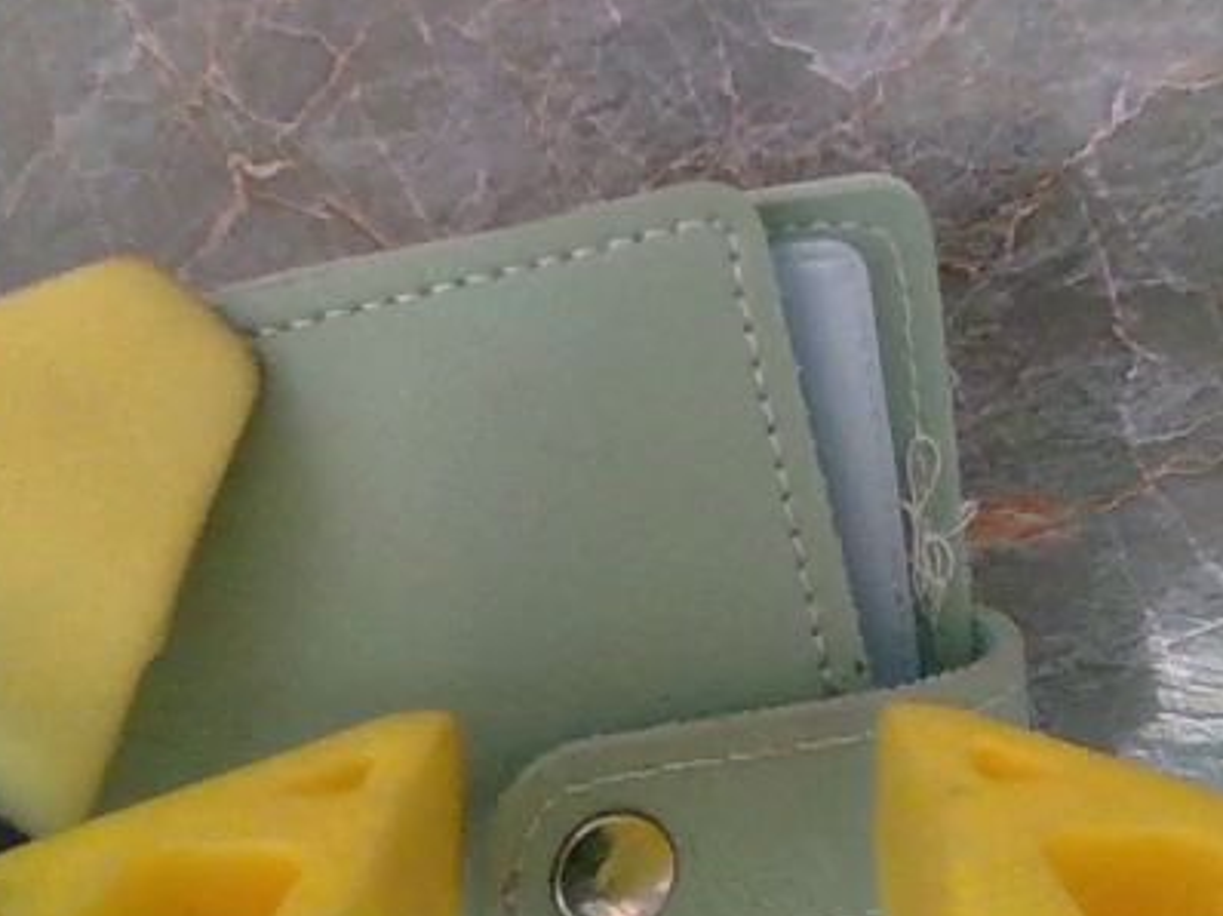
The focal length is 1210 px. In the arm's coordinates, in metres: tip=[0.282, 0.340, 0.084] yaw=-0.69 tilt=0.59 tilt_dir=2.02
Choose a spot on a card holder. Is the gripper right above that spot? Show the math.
Card holder: at (523, 499)
Spot straight below the gripper: (677, 744)
Gap right in the image ≈ -0.015 m
Gap up in the image ≈ 0.017 m
Image right, in the arm's axes = (cos(yaw), sin(yaw)) = (cos(-0.69), sin(-0.69)) = (0.771, -0.637)
Image up, in the arm's axes = (-sin(yaw), cos(yaw)) = (0.637, 0.771)
Move = gap right · image right + gap up · image up = -0.015 · (0.771, -0.637) + 0.017 · (0.637, 0.771) = (-0.001, 0.023) m
New position = tip + move = (0.282, 0.340) + (-0.001, 0.023) = (0.281, 0.363) m
Distance to move = √((-0.001)² + 0.023²) = 0.023 m
Lined up (within 0.02 m)? 0.023 ≥ 0.02, so no
